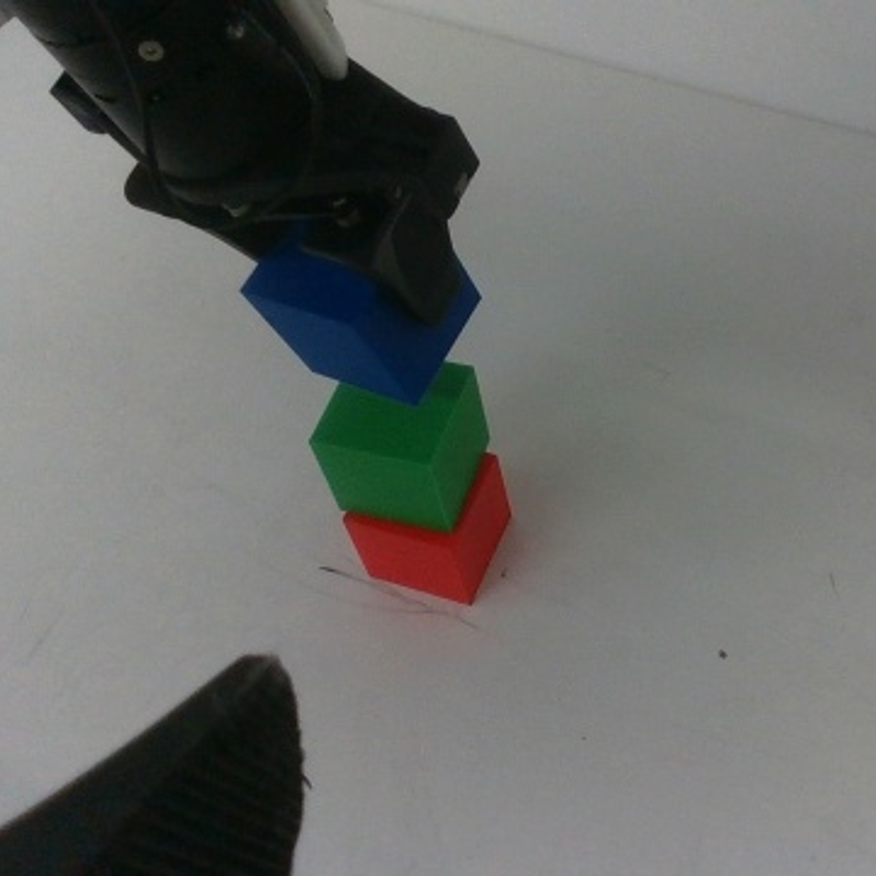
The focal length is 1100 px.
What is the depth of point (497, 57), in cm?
71.8
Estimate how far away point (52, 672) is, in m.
0.477
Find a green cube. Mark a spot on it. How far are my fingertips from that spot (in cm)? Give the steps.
Where the fingertips would meet: pixel (626, 740), depth ≈ 11.9 cm
Green cube: pixel (397, 451), depth ≈ 40.6 cm
Ahead = object depth − fingertip depth = 40.6 − 11.9 = 28.7 cm
Right of the fingertips ≈ -6.7 cm
Down from the fingertips ≈ -2.9 cm
Total distance = √(ahead² + right² + down²) = √(28.7² + (-6.7)² + (-2.9)²) = 29.6 cm
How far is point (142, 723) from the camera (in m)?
0.459
